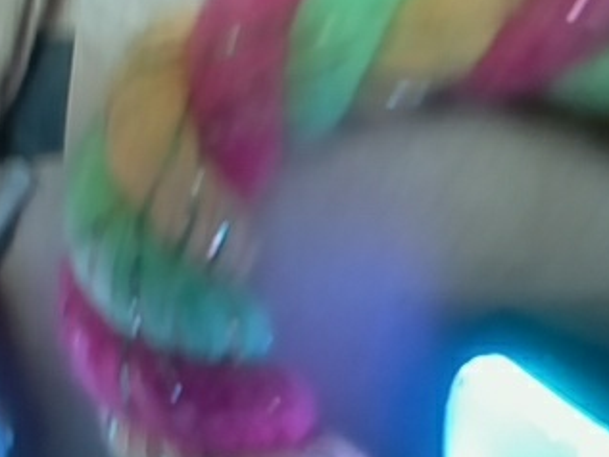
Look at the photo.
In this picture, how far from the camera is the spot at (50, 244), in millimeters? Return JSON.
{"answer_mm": 64}

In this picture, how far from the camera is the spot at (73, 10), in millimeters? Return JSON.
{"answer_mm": 61}

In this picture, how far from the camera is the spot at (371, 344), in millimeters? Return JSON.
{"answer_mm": 70}

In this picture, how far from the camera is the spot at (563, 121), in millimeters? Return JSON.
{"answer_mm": 69}

